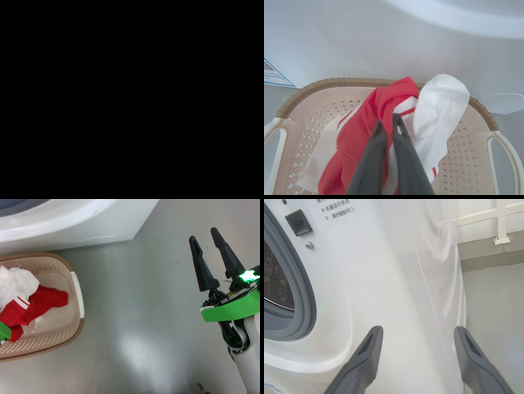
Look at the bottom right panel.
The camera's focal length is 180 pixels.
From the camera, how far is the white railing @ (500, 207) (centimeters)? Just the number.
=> 67.6
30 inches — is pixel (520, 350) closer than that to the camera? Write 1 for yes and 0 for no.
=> 1
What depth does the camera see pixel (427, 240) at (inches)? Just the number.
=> 8.8
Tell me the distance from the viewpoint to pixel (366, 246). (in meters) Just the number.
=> 0.143
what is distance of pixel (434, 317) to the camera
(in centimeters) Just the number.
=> 22.3
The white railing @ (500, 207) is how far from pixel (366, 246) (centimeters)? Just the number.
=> 76.4
